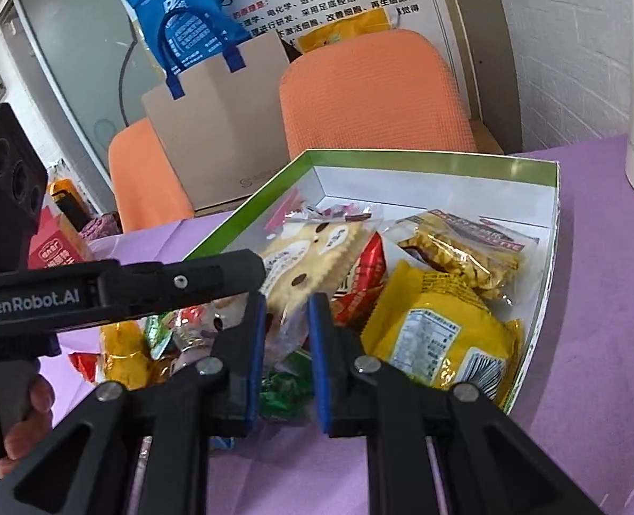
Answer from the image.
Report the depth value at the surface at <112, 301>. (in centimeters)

Roughly 7.8 cm from the viewpoint.

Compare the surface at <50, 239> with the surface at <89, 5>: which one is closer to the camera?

Looks like the surface at <50, 239>.

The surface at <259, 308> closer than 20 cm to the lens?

Yes

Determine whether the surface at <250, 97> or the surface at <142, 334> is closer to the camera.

The surface at <142, 334> is the nearer one.

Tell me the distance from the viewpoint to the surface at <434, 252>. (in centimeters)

20.6 cm from the camera.

